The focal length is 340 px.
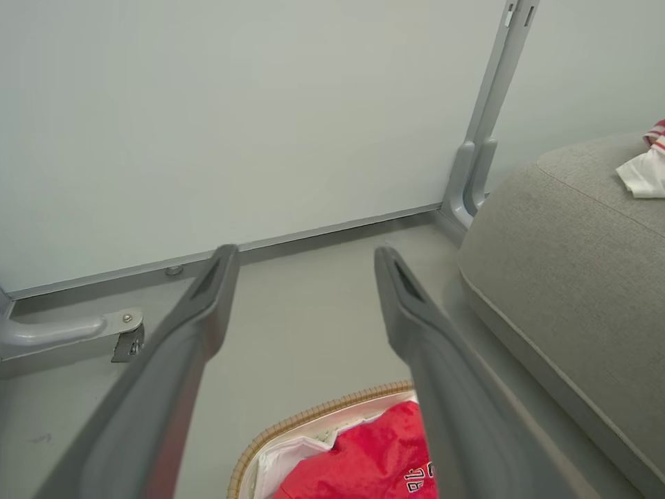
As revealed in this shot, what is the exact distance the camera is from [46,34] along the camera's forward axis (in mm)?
353

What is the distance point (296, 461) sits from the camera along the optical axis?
0.373m

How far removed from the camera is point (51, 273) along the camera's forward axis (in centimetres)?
54.2

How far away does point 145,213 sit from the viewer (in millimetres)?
552

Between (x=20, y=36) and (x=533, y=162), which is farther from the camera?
(x=533, y=162)

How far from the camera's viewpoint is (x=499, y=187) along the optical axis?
1.814ft

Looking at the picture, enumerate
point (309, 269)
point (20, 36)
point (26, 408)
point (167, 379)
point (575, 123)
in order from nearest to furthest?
point (167, 379) → point (20, 36) → point (26, 408) → point (309, 269) → point (575, 123)

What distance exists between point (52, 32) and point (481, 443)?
0.557 meters

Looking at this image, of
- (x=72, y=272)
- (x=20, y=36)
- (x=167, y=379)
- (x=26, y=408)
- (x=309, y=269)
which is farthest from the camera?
(x=309, y=269)

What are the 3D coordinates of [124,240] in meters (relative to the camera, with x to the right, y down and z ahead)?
(-0.373, -0.017, 0.566)

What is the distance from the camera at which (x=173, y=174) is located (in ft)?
1.754

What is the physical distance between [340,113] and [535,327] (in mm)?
457

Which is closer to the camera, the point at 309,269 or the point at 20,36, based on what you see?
the point at 20,36

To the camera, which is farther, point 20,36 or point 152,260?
point 152,260

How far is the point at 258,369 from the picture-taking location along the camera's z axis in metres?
0.569

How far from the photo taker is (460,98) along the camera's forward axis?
69.5 centimetres

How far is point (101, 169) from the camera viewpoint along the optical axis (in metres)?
0.477

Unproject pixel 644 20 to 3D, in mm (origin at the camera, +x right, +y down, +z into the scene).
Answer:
(708, -518, 764)

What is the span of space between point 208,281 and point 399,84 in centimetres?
63.2

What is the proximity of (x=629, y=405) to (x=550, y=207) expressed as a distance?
0.249 metres

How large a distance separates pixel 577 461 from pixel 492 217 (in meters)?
0.372

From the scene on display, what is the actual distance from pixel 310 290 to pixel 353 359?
0.579 ft

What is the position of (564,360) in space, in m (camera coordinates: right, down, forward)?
(0.308, 0.148, 0.475)
